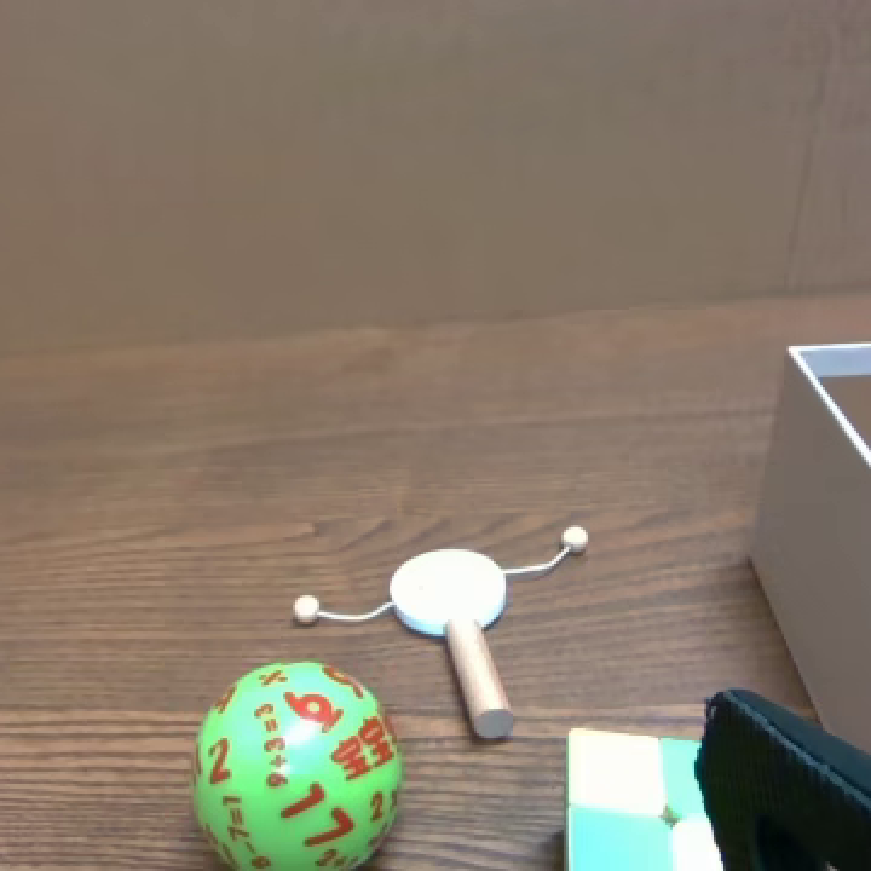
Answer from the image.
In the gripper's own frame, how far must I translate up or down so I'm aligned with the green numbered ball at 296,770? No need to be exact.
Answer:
The TCP, moving up or down in the gripper's frame to center on the green numbered ball at 296,770, needs to go 4 in down.
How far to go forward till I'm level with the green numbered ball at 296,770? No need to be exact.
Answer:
Counting only the direction the gripper points, the green numbered ball at 296,770 is ahead of the jaw tips by 3 in.
